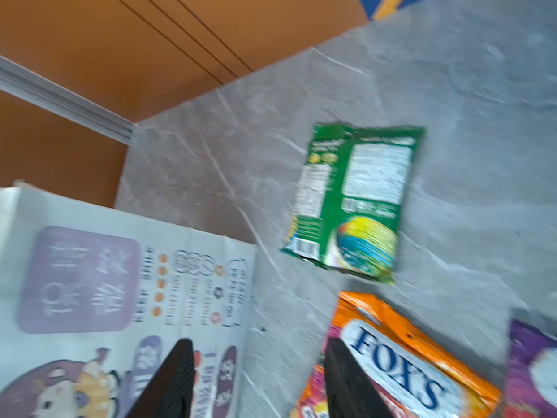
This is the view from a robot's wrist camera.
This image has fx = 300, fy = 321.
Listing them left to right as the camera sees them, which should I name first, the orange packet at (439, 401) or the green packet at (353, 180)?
the green packet
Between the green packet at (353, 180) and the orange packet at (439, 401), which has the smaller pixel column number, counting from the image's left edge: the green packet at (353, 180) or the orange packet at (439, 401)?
the green packet
